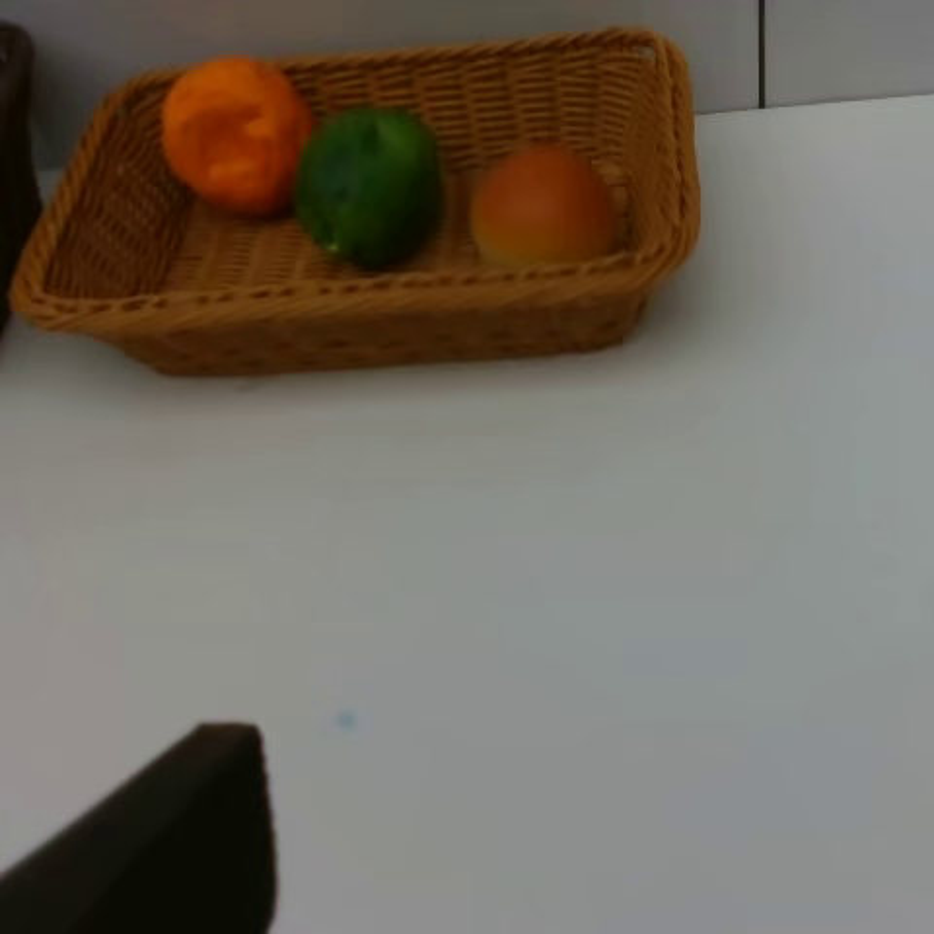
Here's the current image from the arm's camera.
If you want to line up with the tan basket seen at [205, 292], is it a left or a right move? left
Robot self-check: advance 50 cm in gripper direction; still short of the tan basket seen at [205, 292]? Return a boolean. false
